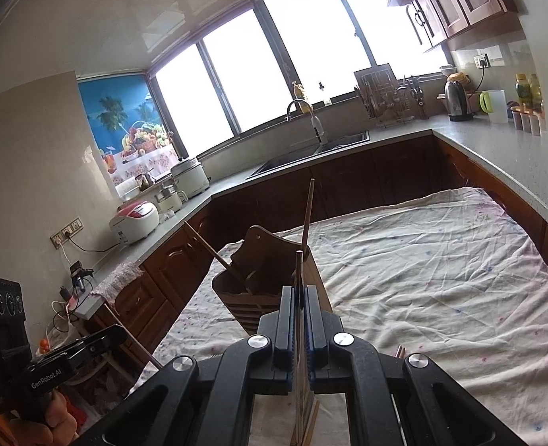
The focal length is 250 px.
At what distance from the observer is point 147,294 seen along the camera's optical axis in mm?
1060

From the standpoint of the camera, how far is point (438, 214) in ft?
1.550

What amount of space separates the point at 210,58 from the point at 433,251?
2374 millimetres

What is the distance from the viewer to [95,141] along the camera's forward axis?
149.3cm

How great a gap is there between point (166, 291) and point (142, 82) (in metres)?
2.145

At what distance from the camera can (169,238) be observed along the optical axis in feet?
4.151

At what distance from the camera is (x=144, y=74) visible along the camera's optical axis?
200.3 cm

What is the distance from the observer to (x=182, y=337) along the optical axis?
1.572ft

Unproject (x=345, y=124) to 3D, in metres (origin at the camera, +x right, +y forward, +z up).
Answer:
(0.503, 1.621, 0.719)

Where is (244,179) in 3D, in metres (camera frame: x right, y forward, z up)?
(-0.195, 1.586, 0.283)

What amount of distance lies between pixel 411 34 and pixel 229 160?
74.05 inches

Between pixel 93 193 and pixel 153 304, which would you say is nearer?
pixel 153 304

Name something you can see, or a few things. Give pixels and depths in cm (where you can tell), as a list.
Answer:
- thin chopstick-like stick (300, 338)
- holder (263, 279): 34.3 cm

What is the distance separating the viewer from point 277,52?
1.685 m

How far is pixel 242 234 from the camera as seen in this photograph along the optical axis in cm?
170.4

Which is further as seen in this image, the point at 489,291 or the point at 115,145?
the point at 115,145

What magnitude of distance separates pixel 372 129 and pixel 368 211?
3.903 ft

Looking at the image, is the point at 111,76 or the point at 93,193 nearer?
the point at 93,193
